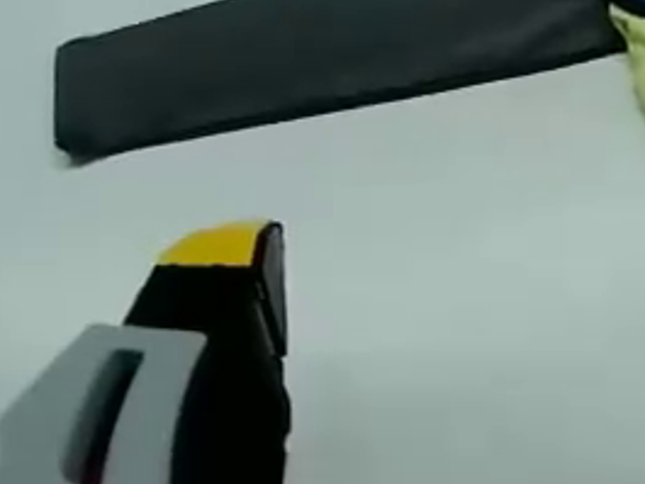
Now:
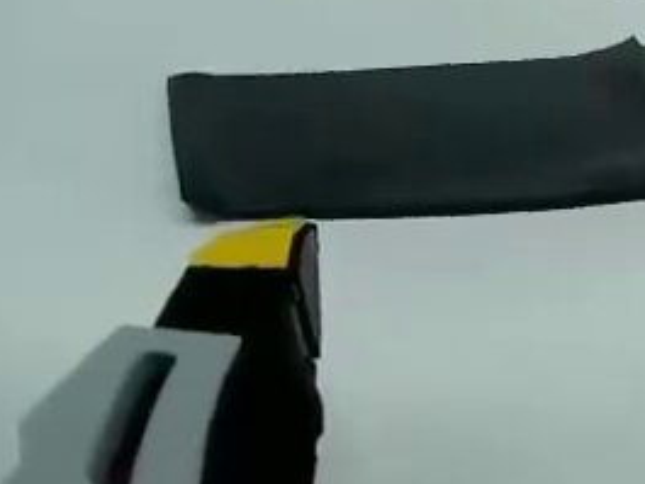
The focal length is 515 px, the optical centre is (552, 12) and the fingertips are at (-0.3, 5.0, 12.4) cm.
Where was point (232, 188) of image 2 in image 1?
[104, 130]
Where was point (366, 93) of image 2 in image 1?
[230, 19]
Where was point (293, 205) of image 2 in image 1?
[152, 133]
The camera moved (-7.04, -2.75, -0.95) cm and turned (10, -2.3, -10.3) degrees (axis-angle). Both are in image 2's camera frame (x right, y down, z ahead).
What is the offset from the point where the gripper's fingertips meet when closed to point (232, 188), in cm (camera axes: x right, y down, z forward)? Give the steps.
Same point in image 1: (104, 130)
Lens distortion: too large to triangulate
Estimated depth ≈ 16.9 cm
Right of the camera ≈ -12.9 cm
Down from the camera ≈ 7.1 cm
Offset = (right, down, depth) − fingertips = (-12.9, 7.1, 16.9) − (-0.3, 5.0, 12.4) = (-12.6, 2.1, 4.5) cm
Between the fingers? no
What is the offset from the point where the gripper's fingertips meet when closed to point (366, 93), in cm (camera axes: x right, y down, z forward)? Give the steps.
Same point in image 1: (230, 19)
Lens distortion: too large to triangulate
Estimated depth ≈ 25.7 cm
Right of the camera ≈ -9.8 cm
Down from the camera ≈ 4.3 cm
Offset = (right, down, depth) − fingertips = (-9.8, 4.3, 25.7) − (-0.3, 5.0, 12.4) = (-9.5, -0.7, 13.3) cm
Between the fingers? no
